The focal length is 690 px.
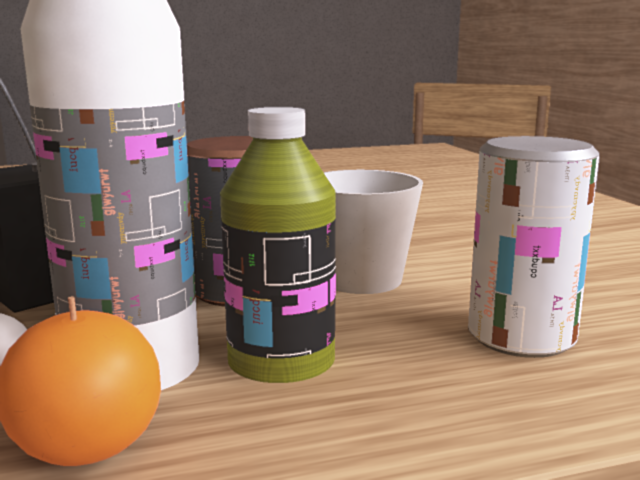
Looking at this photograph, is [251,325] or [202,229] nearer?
[251,325]

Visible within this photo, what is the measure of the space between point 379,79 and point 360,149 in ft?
8.98

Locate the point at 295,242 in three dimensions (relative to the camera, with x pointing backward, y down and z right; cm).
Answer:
(-35.5, 0.1, -1.3)

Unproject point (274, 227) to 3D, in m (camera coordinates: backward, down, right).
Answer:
(-0.351, -0.006, -0.023)

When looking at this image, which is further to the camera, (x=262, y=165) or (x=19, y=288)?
(x=19, y=288)

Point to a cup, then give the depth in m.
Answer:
(373,228), 0.481 m

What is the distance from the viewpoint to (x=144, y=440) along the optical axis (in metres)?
0.32

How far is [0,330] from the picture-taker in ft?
1.15

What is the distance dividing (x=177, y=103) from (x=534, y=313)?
228 mm

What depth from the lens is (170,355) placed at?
1.210 ft

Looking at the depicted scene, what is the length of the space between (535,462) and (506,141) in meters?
0.19

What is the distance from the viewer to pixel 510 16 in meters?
3.48

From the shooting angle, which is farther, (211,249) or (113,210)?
(211,249)

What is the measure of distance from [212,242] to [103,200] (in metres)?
0.14

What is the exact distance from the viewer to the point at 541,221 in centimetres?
37.7

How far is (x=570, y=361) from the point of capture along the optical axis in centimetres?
40.0

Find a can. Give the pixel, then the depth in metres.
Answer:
(531, 243), 0.382 metres

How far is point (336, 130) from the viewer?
372.7 cm

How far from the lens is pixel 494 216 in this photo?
39.1 centimetres
